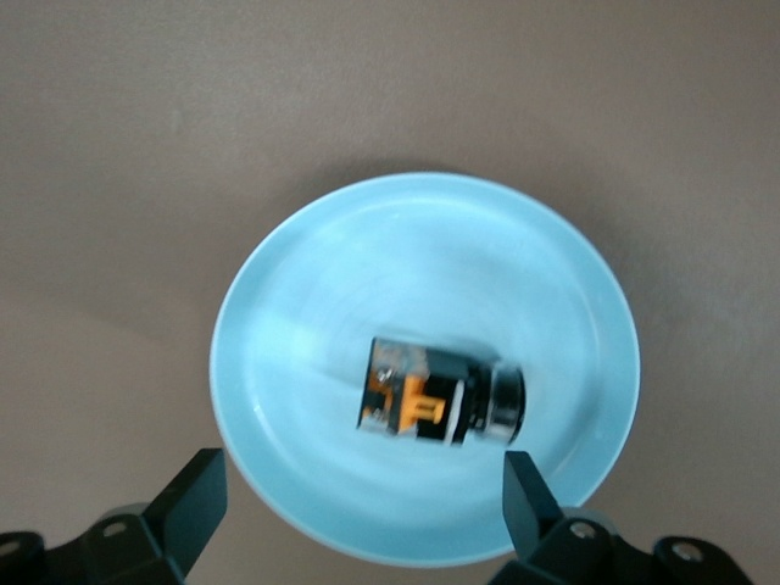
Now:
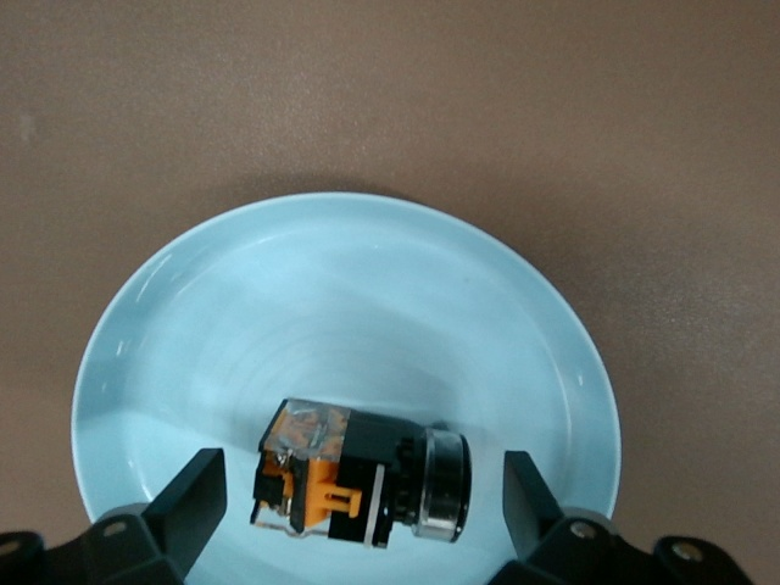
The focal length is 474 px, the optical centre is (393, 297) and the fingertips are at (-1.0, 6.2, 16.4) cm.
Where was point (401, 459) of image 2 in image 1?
[475, 378]
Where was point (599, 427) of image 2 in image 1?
[623, 360]
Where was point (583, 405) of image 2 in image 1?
[611, 342]
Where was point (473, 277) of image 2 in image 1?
[526, 240]
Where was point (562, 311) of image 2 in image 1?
[598, 267]
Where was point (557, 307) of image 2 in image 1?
[595, 264]
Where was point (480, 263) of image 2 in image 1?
[534, 229]
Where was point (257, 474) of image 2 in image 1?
[365, 388]
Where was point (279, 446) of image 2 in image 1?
[381, 368]
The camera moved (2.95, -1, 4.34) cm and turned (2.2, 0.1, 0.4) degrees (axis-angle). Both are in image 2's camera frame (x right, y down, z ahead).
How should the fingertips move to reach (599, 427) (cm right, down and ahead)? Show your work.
Match in image 1: (623, 360)
Lens distortion: small
Corrected for the turn = (623, 360) rotated by (-2.2, -0.1, -0.4) degrees = (624, 377)
Disparity in y = 377 − 427 = -50 px
Pixels from centre = 377 − 297 = 80 px
Depth = (focal length × move down − pixels from centre × move ahead) ÷ disparity = (474 × (-1) − 80 × 4.34) ÷ (-50) = (-474 − 347.2) ÷ (-50) = -821.2 ÷ (-50) = 16.4 cm
Right of the camera = (x − centre x) × depth ÷ focal length = (599 − 393) × 16.4 ÷ 474 = 7.1 cm
Down from the camera = (y − centre y) × depth ÷ focal length = (427 − 297) × 16.4 ÷ 474 = 4.5 cm
Offset = (right, down, depth) − fingertips = (7.1, 4.5, 16.4) − (-1.0, 6.2, 16.4) = (8.1, -1.7, 0.0) cm
Would closing now pinch that exact spot? no
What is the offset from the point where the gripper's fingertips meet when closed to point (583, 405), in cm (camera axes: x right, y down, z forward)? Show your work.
Match in image 1: (611, 342)
Lens distortion: small
Corrected for the turn = (611, 342) rotated by (-2.2, -0.1, -0.4) degrees = (611, 359)
Disparity in y = 359 − 405 = -46 px
Pixels from centre = 359 − 297 = 62 px
Depth = (focal length × move down − pixels from centre × move ahead) ÷ disparity = (474 × (-1) − 62 × 4.34) ÷ (-46) = (-474 − 269.08) ÷ (-46) = -743.08 ÷ (-46) = 16.2 cm
Right of the camera = (x − centre x) × depth ÷ focal length = (583 − 393) × 16.2 ÷ 474 = 6.5 cm
Down from the camera = (y − centre y) × depth ÷ focal length = (405 − 297) × 16.2 ÷ 474 = 3.7 cm
Offset = (right, down, depth) − fingertips = (6.5, 3.7, 16.2) − (-1.0, 6.2, 16.4) = (7.5, -2.5, -0.2) cm
Would closing now pinch that exact spot? no
